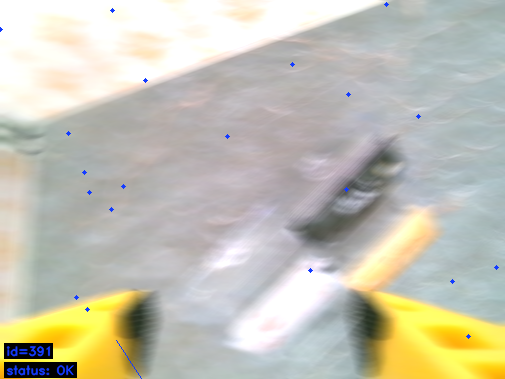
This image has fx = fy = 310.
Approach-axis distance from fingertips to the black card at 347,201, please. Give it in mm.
139 mm or so.
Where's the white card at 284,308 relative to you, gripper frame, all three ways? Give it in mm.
Travel 25 mm to the right, 116 mm down and 109 mm forward.
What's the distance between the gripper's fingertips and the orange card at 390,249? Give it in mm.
Around 196 mm, I'd say.
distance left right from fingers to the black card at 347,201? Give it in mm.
I'd say 71 mm to the right.
